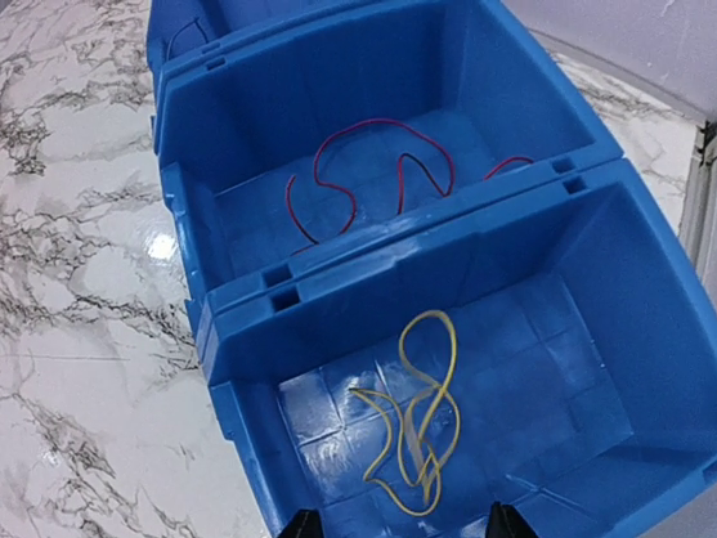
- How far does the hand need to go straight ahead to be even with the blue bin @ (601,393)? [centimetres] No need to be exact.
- 15 centimetres
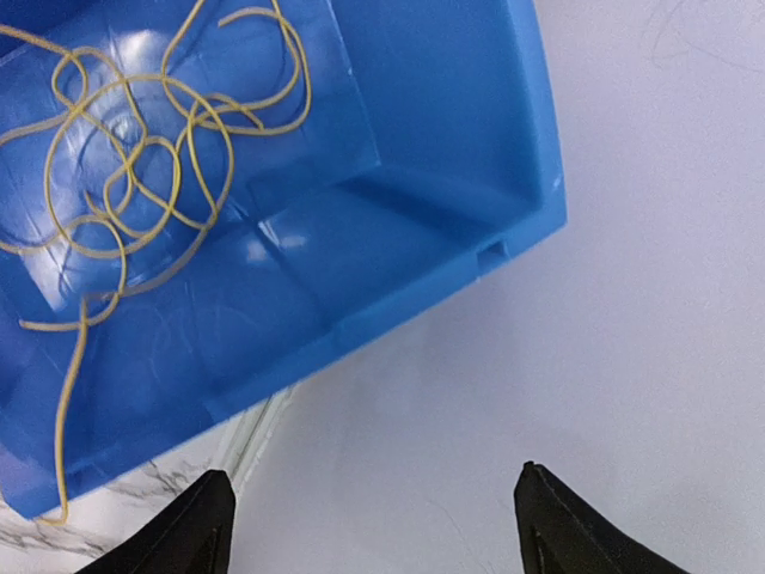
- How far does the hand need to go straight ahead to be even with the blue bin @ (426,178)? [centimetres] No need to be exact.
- 11 centimetres
